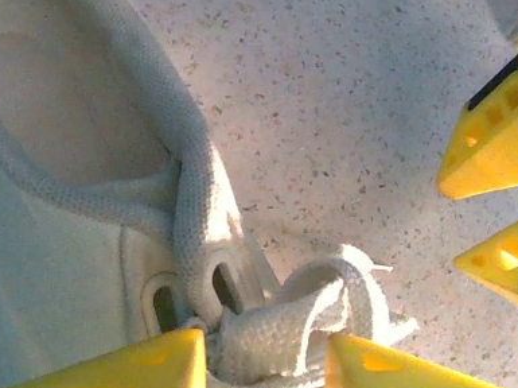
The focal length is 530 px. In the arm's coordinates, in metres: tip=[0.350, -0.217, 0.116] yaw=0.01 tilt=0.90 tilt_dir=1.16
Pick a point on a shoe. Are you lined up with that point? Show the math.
Shoe: pixel (62, 163)
Going straight down, the gripper lands at: (226, 360)
Offset right in the picture ~ -0.030 m
Offset up in the picture ~ 0.062 m
Picture right, in the arm's axes = (cos(yaw), sin(yaw)) = (cos(0.01), sin(0.01)) = (1.000, 0.010)
Picture up, in the arm's axes = (-sin(yaw), cos(yaw)) = (-0.010, 1.000)
Move = offset right * picture right + offset up * picture up = -0.030 * (1.000, 0.010) + 0.062 * (-0.010, 1.000) = (-0.031, 0.062) m
New position = tip + move = (0.350, -0.217) + (-0.031, 0.062) = (0.319, -0.155) m
Length of the move = sqrt((-0.031)**2 + 0.062**2) = 0.069 m
Lined up (within 0.02 m)? 0.069 >= 0.02, so no
